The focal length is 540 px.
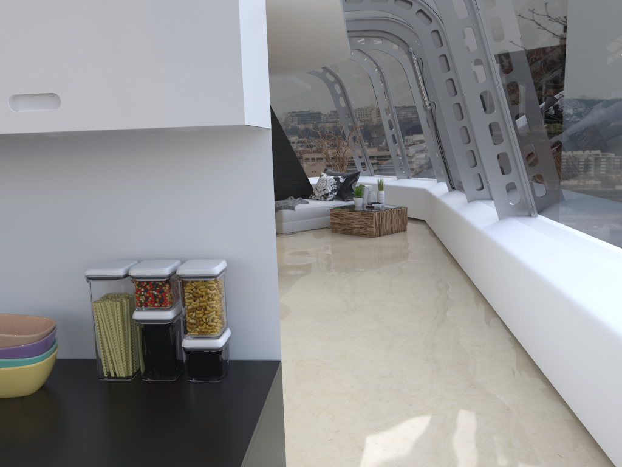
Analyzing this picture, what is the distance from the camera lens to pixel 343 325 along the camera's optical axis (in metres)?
4.43

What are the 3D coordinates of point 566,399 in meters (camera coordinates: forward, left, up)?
(2.90, -1.38, -0.90)

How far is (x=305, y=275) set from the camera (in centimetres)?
618

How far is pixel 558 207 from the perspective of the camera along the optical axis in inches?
169

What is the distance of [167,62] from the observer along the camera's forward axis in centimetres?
114

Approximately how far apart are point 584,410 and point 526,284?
1086 mm

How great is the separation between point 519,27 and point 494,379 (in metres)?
2.49

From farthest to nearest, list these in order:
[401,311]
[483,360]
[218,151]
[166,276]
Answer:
[401,311] → [483,360] → [218,151] → [166,276]

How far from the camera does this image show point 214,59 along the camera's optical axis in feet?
3.69

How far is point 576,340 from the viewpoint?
2753mm

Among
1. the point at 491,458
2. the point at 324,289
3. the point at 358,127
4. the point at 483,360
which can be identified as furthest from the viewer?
the point at 358,127

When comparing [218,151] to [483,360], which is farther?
[483,360]

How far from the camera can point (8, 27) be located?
3.79ft

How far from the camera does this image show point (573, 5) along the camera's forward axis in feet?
9.74

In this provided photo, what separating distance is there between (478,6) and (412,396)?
3.48 metres

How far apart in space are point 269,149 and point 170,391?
0.69m

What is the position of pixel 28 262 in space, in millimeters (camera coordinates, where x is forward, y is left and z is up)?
(1614, 847, -88)

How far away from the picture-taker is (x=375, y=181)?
11367 millimetres

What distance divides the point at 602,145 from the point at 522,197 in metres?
1.98

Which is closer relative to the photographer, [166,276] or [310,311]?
[166,276]

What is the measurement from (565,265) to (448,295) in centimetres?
190

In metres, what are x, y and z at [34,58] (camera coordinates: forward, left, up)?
(1.16, 0.60, 0.38)

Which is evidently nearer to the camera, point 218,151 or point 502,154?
point 218,151
